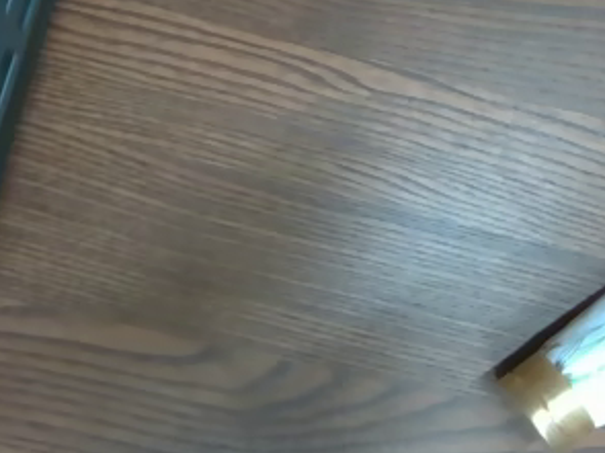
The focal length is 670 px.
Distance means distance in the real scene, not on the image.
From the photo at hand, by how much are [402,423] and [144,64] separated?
227mm

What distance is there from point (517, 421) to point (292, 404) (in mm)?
121

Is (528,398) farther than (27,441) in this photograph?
No

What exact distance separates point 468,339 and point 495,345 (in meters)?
0.015

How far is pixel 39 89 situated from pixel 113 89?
0.036 m

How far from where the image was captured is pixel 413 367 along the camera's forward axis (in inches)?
13.55

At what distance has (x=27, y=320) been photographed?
360mm

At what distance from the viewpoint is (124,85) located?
361 mm

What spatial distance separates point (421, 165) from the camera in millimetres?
348

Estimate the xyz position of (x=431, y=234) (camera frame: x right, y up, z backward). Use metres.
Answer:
(0.068, -0.004, -0.346)

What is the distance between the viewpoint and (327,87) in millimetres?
354

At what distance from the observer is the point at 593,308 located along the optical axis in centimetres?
32.6

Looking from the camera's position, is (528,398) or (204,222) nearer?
(528,398)

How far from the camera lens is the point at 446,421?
34.2 cm

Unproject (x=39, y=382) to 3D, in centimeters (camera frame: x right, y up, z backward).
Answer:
(-13.2, -8.0, -35.8)

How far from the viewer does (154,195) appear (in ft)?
1.173

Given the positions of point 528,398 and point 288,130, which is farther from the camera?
point 288,130

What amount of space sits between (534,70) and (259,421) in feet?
0.771

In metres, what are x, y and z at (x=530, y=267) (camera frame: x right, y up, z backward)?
(0.121, -0.021, -0.342)

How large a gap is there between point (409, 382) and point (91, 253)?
0.176 meters

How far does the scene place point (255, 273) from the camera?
13.87 inches
